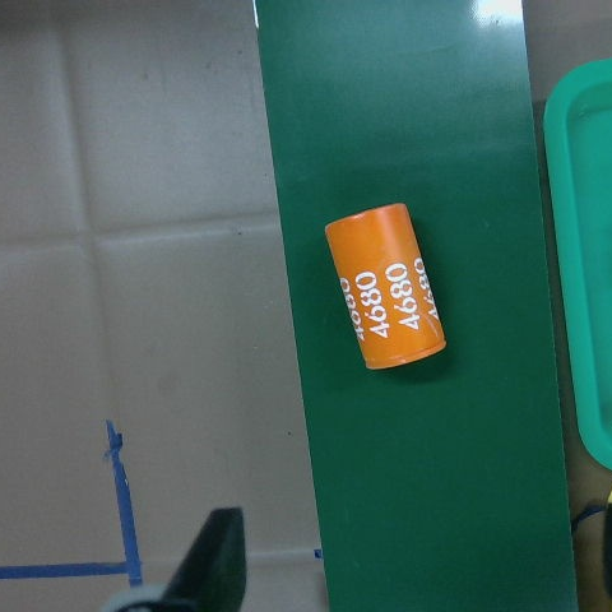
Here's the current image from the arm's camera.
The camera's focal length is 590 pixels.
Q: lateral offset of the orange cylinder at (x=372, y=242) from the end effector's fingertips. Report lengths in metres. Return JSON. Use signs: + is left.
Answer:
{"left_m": 0.015}
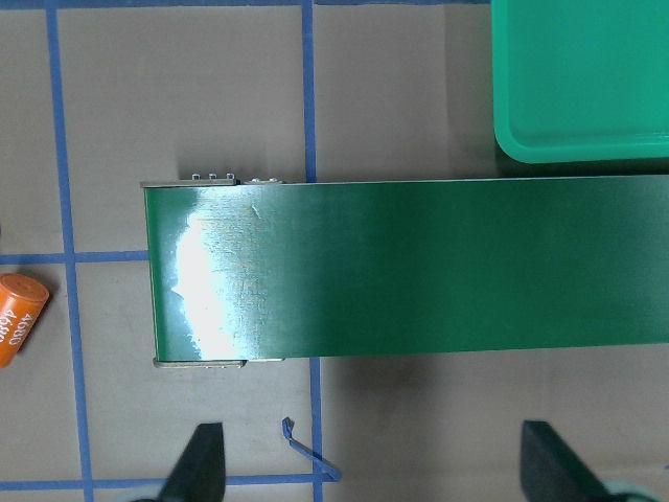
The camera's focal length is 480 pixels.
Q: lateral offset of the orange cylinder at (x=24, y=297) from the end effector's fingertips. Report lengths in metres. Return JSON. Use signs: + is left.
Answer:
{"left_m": 0.299}
